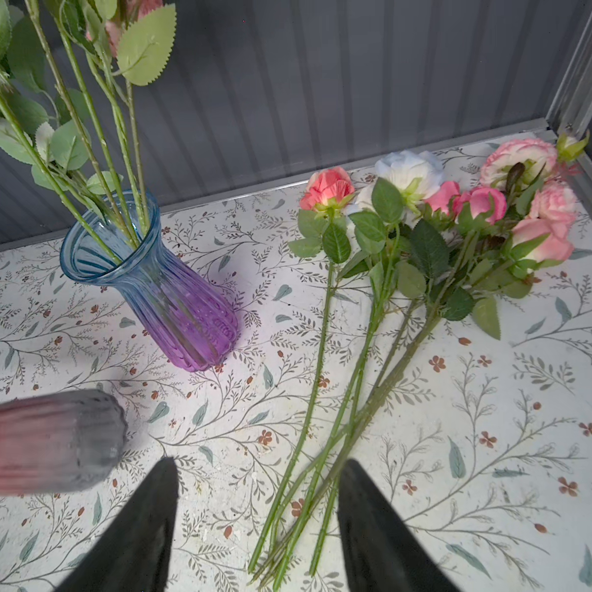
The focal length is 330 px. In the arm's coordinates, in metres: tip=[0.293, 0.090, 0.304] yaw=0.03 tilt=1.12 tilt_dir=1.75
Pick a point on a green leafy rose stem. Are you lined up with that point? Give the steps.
Green leafy rose stem: at (332, 288)
Spot straight below the gripper: (341, 524)
Gap right in the picture ≈ 0.027 m (measured in the arm's xy plane; from this camera angle, the point appears left of the landing spot)
Gap up in the picture ≈ 0.253 m
Picture right, in the arm's axes = (cos(yaw), sin(yaw)) = (cos(0.03), sin(0.03)) = (1.000, 0.030)
Picture up, in the arm's axes = (-sin(yaw), cos(yaw)) = (-0.030, 1.000)
Move = gap right × picture right + gap up × picture up = 0.027 × (1.000, 0.030) + 0.253 × (-0.030, 1.000) = (0.019, 0.254) m
Target = tip + move = (0.293, 0.090) + (0.019, 0.254) = (0.312, 0.344) m
Length of the move = √(0.019² + 0.254²) = 0.255 m
Lined up (within 0.02 m)? 0.255 ≥ 0.02, so no
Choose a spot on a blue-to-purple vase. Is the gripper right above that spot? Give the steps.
Blue-to-purple vase: at (187, 317)
Spot straight below the gripper: (341, 524)
Gap right in the picture ≈ -0.131 m
Gap up in the picture ≈ 0.178 m
Picture right, in the arm's axes = (cos(yaw), sin(yaw)) = (cos(0.03), sin(0.03)) = (1.000, 0.030)
Picture up, in the arm's axes = (-sin(yaw), cos(yaw)) = (-0.030, 1.000)
Move = gap right × picture right + gap up × picture up = -0.131 × (1.000, 0.030) + 0.178 × (-0.030, 1.000) = (-0.136, 0.174) m
Target = tip + move = (0.293, 0.090) + (-0.136, 0.174) = (0.157, 0.264) m
Length of the move = √((-0.136)² + 0.174²) = 0.221 m
Lined up (within 0.02 m)? 0.221 ≥ 0.02, so no
